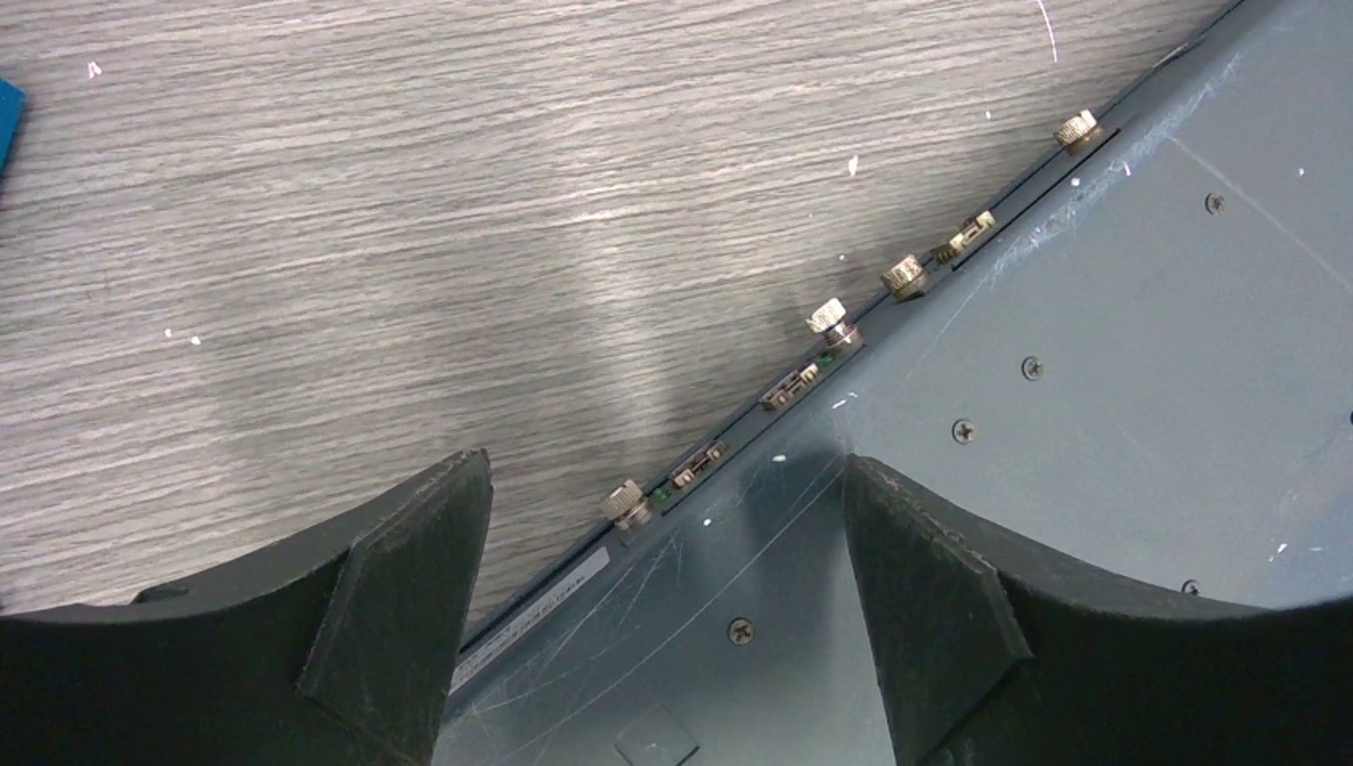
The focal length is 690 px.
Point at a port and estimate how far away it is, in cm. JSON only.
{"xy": [717, 447], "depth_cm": 16.7}
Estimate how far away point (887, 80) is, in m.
0.206
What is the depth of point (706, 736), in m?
0.147
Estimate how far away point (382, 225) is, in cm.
18.1
